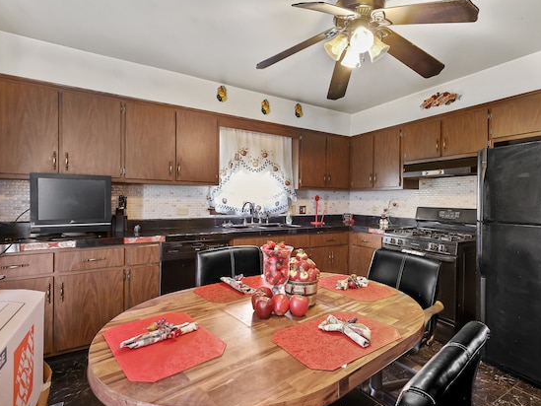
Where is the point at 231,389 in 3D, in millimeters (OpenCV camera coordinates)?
(-99, 476, 775)

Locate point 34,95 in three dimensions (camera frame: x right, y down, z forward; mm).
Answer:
(-1929, -888, 2563)

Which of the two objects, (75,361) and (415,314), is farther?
(75,361)

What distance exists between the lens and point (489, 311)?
7.10 ft

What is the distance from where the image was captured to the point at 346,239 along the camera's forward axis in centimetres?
386

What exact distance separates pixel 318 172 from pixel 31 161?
303cm

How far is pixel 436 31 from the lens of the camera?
7.07ft

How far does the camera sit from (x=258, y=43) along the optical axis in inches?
96.6

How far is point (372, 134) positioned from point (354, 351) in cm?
351

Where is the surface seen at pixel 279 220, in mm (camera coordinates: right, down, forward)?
(128, 232, 4059)

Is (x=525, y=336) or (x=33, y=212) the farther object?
(x=33, y=212)

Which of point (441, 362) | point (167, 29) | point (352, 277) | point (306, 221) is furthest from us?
point (306, 221)

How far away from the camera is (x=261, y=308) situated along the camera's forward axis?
119cm

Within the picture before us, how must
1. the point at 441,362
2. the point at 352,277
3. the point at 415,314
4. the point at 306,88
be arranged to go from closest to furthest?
the point at 441,362, the point at 415,314, the point at 352,277, the point at 306,88

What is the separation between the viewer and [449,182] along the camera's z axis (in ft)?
10.9

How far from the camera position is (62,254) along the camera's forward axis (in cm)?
237

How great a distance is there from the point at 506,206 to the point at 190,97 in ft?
9.81

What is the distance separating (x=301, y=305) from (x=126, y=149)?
2425 mm

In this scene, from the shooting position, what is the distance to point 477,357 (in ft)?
2.53

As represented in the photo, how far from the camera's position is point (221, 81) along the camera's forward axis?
10.9ft

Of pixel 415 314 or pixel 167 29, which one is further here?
pixel 167 29

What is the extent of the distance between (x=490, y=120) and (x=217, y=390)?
324cm

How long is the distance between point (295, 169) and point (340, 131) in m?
0.93
